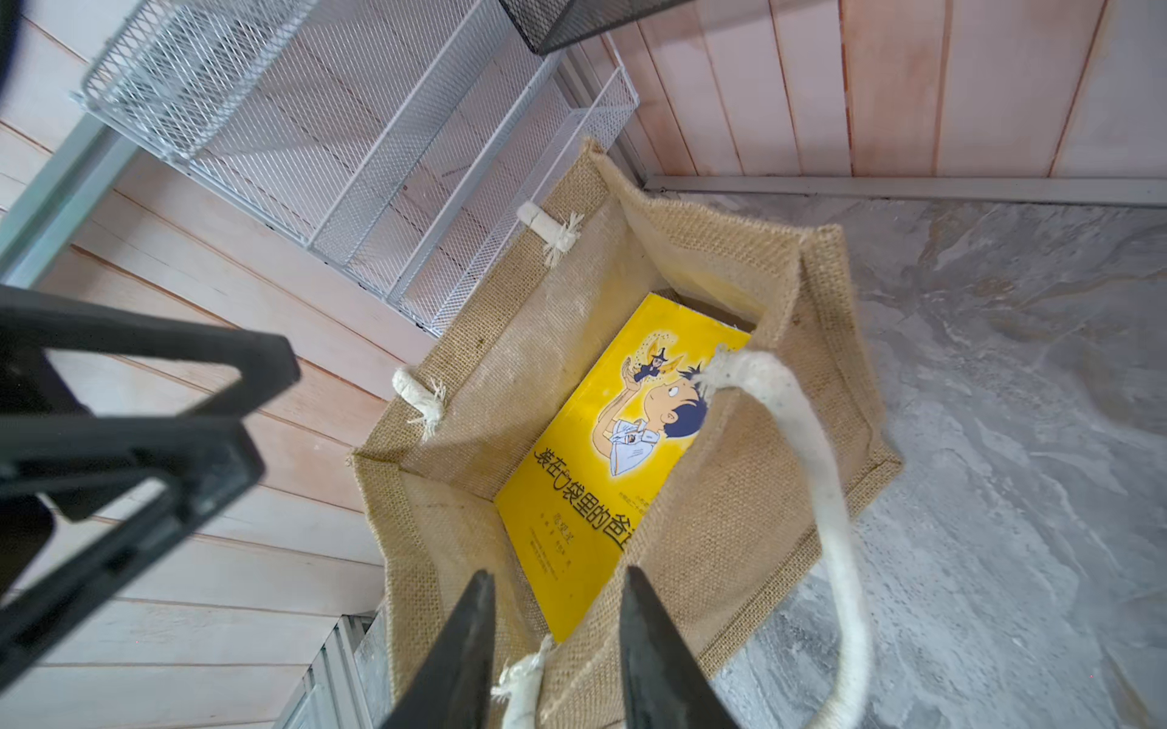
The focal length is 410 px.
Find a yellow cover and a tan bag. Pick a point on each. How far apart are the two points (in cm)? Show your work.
Yellow cover: pixel (577, 494), depth: about 28.9 cm
Tan bag: pixel (723, 545), depth: about 20.5 cm
Offset in the image plane: about 7.0 cm
Depth offset = 28.9 - 20.5 = 8.4 cm
Distance = sqrt(offset in the image plane^2 + depth offset^2) = sqrt(7.0^2 + 8.4^2) = 10.9 cm
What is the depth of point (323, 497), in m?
0.51
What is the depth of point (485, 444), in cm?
29.8
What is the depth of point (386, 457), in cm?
26.6
